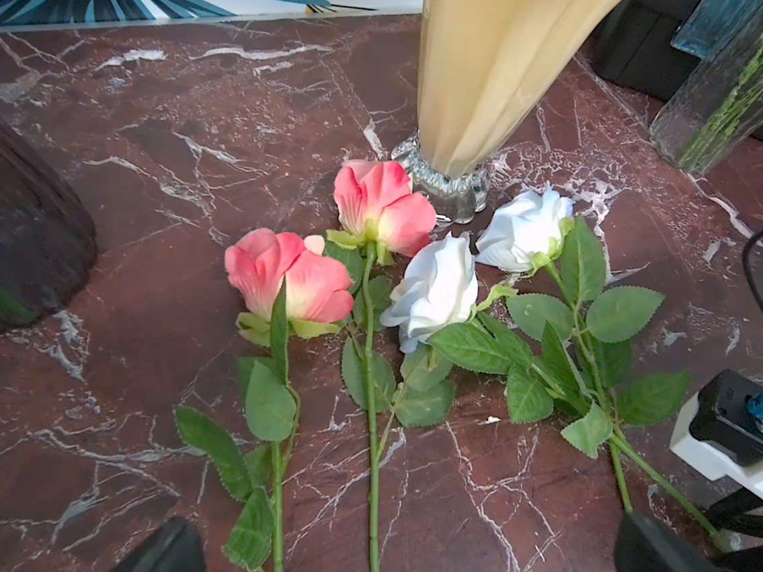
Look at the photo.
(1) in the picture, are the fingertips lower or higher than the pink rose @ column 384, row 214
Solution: The fingertips are lower in the picture.
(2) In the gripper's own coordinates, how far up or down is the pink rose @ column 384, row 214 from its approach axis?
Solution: In the gripper's own frame, the vertical correction needed to align with the pink rose @ column 384, row 214 is 0.023 m down.
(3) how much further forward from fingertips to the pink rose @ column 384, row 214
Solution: Along the gripper's pointing direction, the pink rose @ column 384, row 214 lies ahead of the fingertips by 0.248 m.
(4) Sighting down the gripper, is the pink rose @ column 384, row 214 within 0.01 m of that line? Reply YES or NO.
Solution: NO
